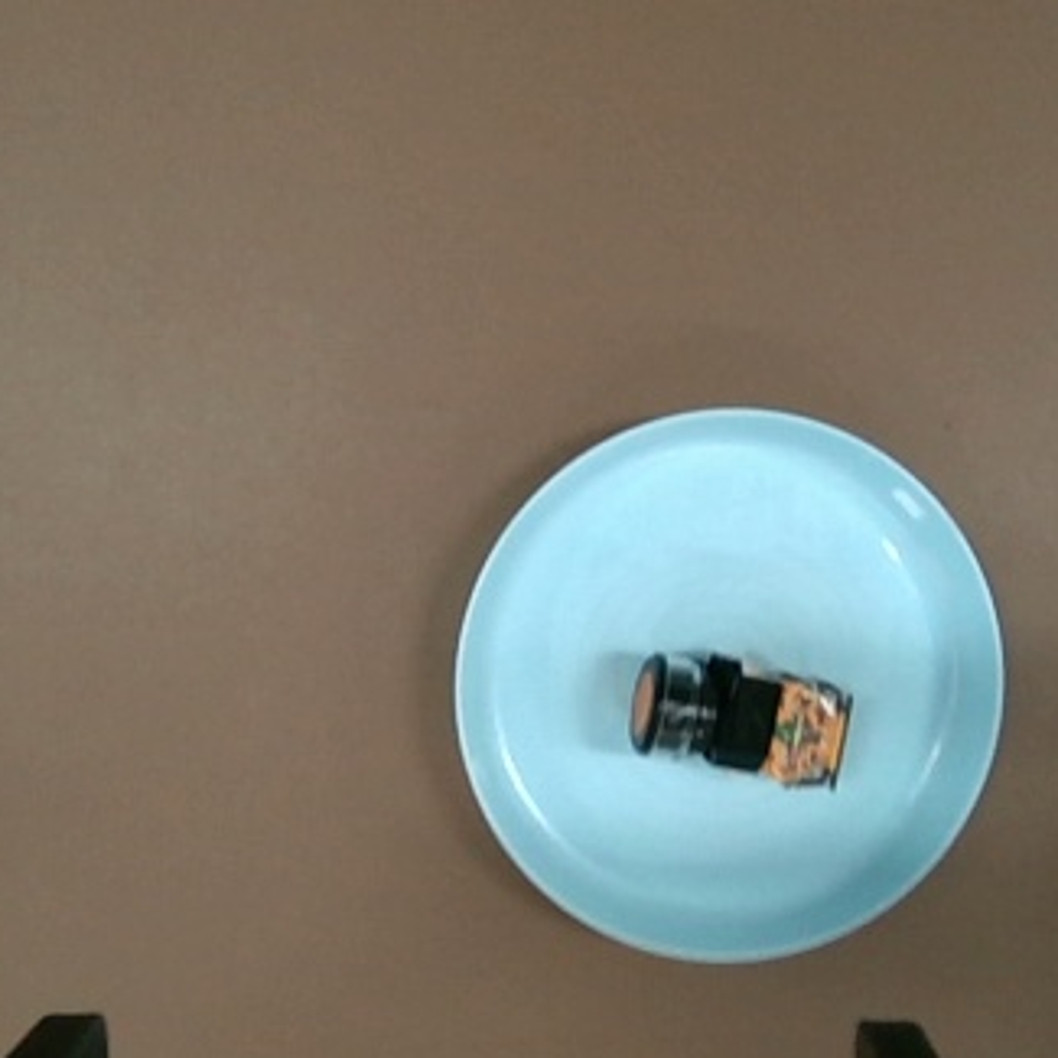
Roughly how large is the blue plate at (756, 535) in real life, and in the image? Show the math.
Physical size ≈ 18.5 cm
Edge pixels: (729, 411), (729, 958)
Size in the image = 958 - 411 = 547 px
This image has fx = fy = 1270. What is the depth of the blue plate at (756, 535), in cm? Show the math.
Depth = focal length × physical size / size in the image = 1270 × 18.5 / 547 = 43.0 cm
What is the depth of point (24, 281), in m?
0.414
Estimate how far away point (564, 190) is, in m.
0.425
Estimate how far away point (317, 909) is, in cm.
43.6
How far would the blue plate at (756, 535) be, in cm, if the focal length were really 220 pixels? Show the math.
Depth = focal length × physical size / size in the image = 220 × 18.5 / 547 = 7.4 cm
